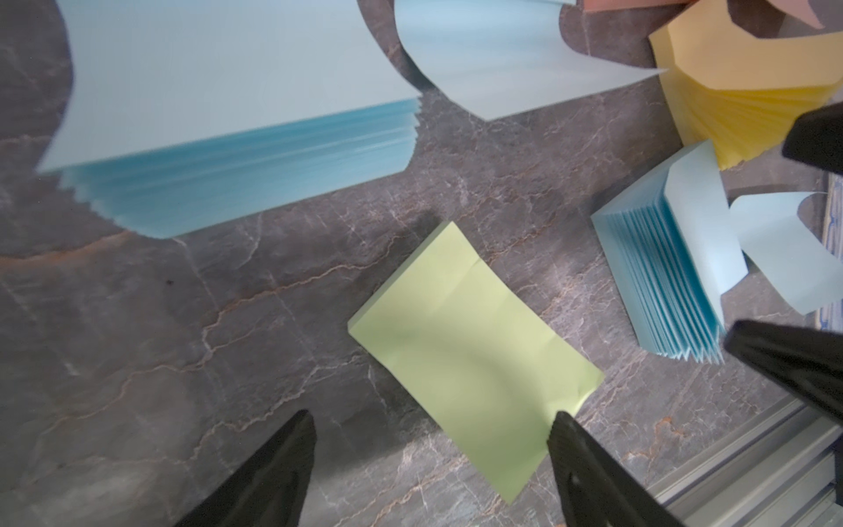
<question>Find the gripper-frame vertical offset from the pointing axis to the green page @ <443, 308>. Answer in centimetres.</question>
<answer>It's 2.7cm up.</answer>
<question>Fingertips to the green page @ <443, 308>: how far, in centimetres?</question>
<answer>Close to 3.6cm.</answer>
